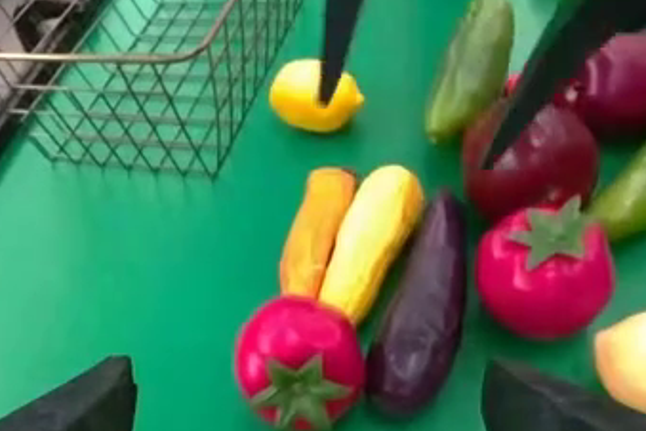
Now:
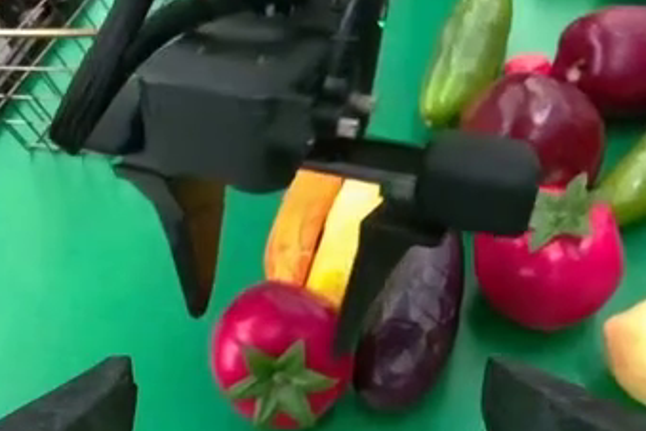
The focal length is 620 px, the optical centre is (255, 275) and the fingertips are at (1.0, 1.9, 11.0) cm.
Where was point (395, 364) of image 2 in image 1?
[404, 372]
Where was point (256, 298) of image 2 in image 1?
[275, 313]
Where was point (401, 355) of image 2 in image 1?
[408, 364]
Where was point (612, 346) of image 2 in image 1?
[602, 356]
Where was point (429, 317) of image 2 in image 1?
[434, 329]
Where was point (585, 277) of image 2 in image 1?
[579, 293]
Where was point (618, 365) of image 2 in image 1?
[607, 373]
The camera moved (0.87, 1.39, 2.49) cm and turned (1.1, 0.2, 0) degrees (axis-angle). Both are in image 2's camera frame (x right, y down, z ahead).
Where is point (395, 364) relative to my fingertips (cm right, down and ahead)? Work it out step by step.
Same point in image 1: (404, 372)
Lens distortion: small
With the camera's turn undone = (404, 372) rotated by (-1.1, -0.2, 0) degrees = (402, 384)
Disparity in y = 384 - 364 = 20 px
Pixels from centre = 384 - 275 = 109 px
Depth = (focal length * move down - pixels from centre * move ahead) / disparity = (620 * 1.39 - 109 * 2.49) / 20 = (861.8 - 271.41) / 20 = 590.39 / 20 = 29.5 cm
Right of the camera = (x - centre x) * depth / focal length = (395 - 255) * 29.5 / 620 = 6.7 cm
Down from the camera = (y - centre y) * depth / focal length = (364 - 275) * 29.5 / 620 = 4.2 cm
From the fingertips = (right, down, depth) - fingertips = (6.7, 4.2, 29.5) - (1.0, 1.9, 11.0) = (5.7, 2.3, 18.5) cm
Between the fingers? no
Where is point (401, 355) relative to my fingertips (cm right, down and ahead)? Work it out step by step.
Same point in image 1: (408, 364)
Lens distortion: small
With the camera's turn undone = (408, 364) rotated by (-1.1, -0.2, 0) degrees = (406, 376)
Disparity in y = 376 - 355 = 21 px
Pixels from centre = 376 - 275 = 101 px
Depth = (focal length * move down - pixels from centre * move ahead) / disparity = (620 * 1.39 - 101 * 2.49) / 21 = (861.8 - 251.49) / 21 = 610.31 / 21 = 29.1 cm
Right of the camera = (x - centre x) * depth / focal length = (401 - 255) * 29.1 / 620 = 6.9 cm
Down from the camera = (y - centre y) * depth / focal length = (355 - 275) * 29.1 / 620 = 3.8 cm
From the fingertips = (right, down, depth) - fingertips = (6.9, 3.8, 29.1) - (1.0, 1.9, 11.0) = (5.9, 1.9, 18.1) cm
Between the fingers? no
